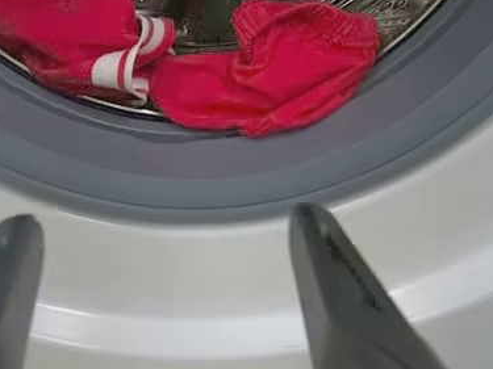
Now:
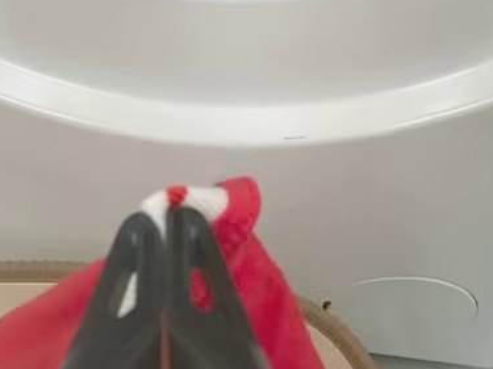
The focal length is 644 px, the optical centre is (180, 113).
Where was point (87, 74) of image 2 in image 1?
[93, 303]
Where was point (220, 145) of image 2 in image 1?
[228, 357]
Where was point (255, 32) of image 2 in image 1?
[242, 257]
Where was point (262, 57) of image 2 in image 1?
[251, 277]
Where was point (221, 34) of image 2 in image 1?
[212, 262]
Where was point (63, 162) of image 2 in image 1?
out of view
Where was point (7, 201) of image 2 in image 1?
out of view
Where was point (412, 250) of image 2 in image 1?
out of view
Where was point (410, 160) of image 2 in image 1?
hidden
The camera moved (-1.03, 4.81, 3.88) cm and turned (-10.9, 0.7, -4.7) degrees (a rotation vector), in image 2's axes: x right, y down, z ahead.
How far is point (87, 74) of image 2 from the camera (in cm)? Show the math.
Same point in image 1: (93, 303)
Lens distortion: small
Corrected for the turn = (93, 303) rotated by (10.9, -0.7, 4.7) degrees = (78, 168)
Shift in y = 168 - 74 = 94 px
Pixels from centre = 168 - 113 = 55 px
Depth = (focal length * move down - pixels from centre * move ahead) / shift = (644 * 4.81 - 55 * 3.88) / 94 = (3097.64 - 213.4) / 94 = 2884.24 / 94 = 30.7 cm
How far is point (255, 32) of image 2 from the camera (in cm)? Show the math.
Same point in image 1: (242, 257)
Lens distortion: small
Corrected for the turn = (242, 257) rotated by (10.9, -0.7, 4.7) degrees = (226, 136)
Shift in y = 136 - 32 = 104 px
Pixels from centre = 136 - 113 = 23 px
Depth = (focal length * move down - pixels from centre * move ahead) / shift = (644 * 4.81 - 23 * 3.88) / 104 = (3097.64 - 89.24) / 104 = 3008.4 / 104 = 28.9 cm
